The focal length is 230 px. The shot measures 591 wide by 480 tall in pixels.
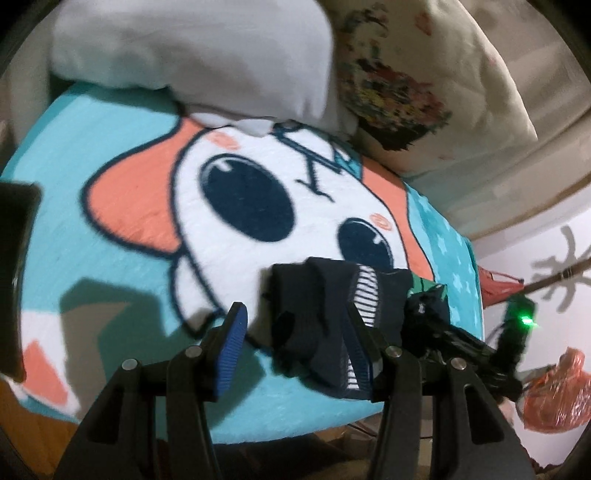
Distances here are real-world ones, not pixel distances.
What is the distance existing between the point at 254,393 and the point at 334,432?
3.864ft

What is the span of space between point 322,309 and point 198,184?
0.489 feet

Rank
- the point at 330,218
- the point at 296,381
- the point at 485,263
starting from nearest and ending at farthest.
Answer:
the point at 296,381
the point at 330,218
the point at 485,263

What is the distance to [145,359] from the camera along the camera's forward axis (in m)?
0.119

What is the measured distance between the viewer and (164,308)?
0.453ft

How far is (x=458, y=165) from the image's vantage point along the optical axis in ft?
1.273

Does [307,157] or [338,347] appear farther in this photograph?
[307,157]

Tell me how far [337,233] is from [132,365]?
9.25 inches

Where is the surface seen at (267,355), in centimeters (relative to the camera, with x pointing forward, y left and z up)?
(16.9, 2.1, -8.7)

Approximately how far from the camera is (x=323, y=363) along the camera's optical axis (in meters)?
0.163

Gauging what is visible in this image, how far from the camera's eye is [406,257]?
0.335m

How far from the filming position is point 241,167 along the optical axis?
21.6cm

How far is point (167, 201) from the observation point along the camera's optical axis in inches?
6.35

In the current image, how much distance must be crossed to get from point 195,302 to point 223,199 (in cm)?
9.3

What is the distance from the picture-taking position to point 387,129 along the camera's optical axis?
0.272 m

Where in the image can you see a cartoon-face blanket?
[111, 229]

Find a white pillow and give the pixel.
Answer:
[192,52]

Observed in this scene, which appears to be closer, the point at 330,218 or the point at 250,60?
the point at 250,60

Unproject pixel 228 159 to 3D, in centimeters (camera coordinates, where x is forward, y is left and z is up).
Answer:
(21.0, 6.6, 8.9)
